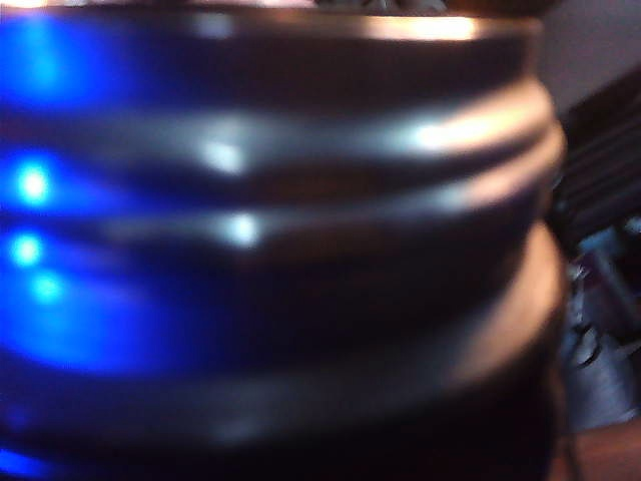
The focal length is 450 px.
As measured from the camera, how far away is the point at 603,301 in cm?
63.6

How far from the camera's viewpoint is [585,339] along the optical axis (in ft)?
1.334

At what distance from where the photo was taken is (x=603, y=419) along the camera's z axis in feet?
1.244

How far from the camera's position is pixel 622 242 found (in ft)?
3.331

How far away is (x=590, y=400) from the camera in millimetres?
387

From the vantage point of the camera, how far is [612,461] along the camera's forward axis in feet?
0.949
